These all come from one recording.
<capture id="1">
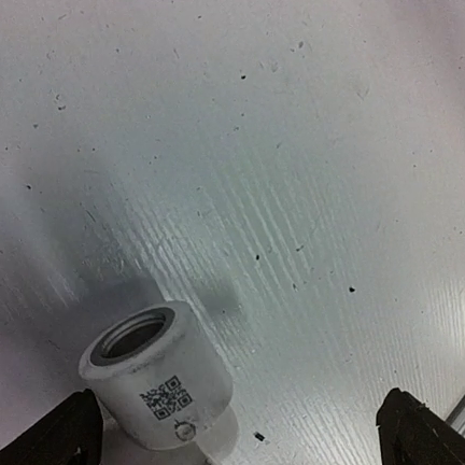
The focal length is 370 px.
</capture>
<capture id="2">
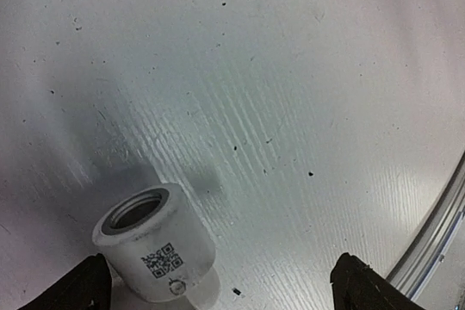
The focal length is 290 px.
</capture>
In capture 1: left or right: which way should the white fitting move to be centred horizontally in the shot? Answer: right
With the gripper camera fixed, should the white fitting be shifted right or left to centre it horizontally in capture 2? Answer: right
